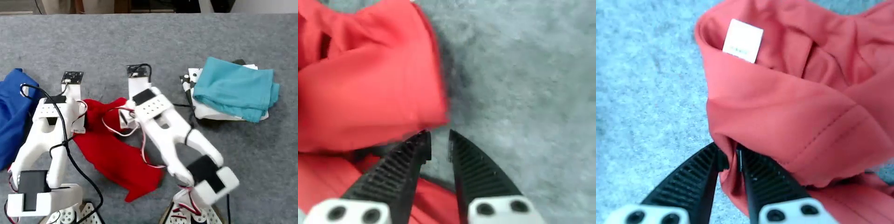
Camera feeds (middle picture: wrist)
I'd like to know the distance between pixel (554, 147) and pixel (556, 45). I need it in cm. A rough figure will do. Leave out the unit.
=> 7
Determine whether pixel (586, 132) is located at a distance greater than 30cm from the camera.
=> no
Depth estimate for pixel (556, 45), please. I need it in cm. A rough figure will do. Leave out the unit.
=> 13
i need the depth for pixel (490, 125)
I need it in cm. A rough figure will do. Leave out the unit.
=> 15
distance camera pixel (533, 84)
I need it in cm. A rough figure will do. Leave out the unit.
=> 14
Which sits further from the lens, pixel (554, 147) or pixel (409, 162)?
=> pixel (554, 147)
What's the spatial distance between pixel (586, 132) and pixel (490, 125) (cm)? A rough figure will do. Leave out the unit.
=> 6
